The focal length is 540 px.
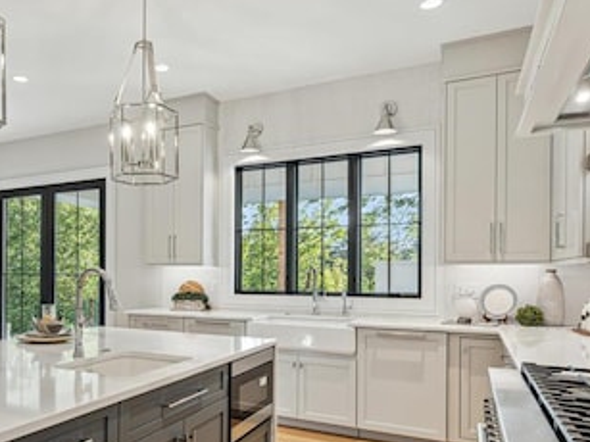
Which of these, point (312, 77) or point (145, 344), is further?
point (312, 77)

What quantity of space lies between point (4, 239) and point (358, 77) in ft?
14.4

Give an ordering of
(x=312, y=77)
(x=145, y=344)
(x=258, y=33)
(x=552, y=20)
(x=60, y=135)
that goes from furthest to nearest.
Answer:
(x=60, y=135) > (x=312, y=77) > (x=258, y=33) > (x=145, y=344) > (x=552, y=20)

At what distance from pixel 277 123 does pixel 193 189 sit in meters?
0.93

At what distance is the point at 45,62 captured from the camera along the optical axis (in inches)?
156

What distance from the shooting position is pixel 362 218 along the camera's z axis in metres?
4.74

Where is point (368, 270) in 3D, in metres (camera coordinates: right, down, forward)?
(0.55, 0.42, 4.67)

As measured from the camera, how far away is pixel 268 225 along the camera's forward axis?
5.02 metres

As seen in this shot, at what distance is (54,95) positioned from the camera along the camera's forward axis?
4646 mm

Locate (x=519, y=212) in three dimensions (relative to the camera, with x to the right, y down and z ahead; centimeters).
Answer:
(141, -3, 401)

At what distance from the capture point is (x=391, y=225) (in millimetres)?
4661

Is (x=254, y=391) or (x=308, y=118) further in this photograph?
(x=308, y=118)

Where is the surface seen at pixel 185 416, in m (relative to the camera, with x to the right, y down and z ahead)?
(-0.42, 0.75, 1.98)

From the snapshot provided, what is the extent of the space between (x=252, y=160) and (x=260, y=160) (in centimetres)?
7

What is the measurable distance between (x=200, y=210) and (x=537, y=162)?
8.17ft

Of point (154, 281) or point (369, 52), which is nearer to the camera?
point (369, 52)

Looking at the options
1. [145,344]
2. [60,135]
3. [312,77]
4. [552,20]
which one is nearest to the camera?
[552,20]

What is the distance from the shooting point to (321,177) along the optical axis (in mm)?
4883

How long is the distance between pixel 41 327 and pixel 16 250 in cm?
404

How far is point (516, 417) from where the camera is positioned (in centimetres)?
157

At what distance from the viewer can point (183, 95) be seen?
16.0 feet

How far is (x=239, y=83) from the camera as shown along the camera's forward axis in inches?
185

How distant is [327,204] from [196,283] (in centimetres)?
136
